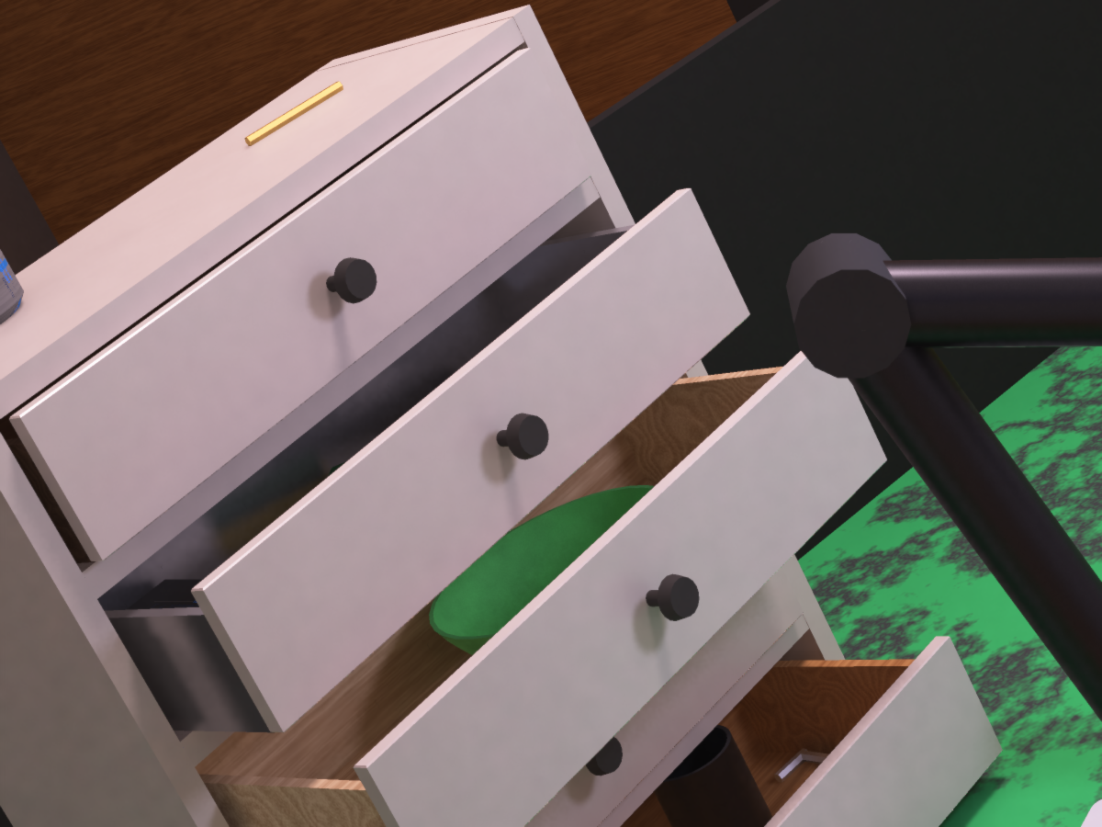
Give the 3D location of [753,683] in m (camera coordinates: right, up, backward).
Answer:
(0.141, -0.188, -1.866)

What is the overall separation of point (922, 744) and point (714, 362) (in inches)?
22.23

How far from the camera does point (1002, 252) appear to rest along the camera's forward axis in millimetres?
2441

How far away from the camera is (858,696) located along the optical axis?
6.184ft

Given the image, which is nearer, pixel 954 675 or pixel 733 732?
pixel 954 675

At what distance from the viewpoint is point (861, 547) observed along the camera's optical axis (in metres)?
2.286

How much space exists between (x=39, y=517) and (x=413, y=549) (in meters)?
0.215

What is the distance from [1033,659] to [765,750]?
20.8 centimetres

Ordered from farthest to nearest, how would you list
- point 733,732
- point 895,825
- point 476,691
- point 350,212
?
point 733,732 > point 895,825 > point 350,212 > point 476,691

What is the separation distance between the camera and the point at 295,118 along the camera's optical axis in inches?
70.31

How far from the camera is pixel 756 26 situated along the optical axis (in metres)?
2.282

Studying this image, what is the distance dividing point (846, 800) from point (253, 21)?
310.3cm

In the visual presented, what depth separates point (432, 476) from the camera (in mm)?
1566

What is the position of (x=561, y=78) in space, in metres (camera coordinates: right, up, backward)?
(0.007, 0.223, -1.785)

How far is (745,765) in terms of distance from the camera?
1.835 metres

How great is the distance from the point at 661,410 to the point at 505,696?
38.6 cm

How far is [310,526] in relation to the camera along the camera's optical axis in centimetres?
150.3

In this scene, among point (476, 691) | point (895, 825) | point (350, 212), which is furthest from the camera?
point (895, 825)

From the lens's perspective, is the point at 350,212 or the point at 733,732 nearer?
the point at 350,212

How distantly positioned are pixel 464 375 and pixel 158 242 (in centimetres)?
20.7

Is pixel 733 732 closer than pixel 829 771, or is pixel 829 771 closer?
pixel 829 771

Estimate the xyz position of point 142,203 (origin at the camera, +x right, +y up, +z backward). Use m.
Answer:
(-0.269, 0.138, -1.763)

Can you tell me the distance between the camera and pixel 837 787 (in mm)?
1720
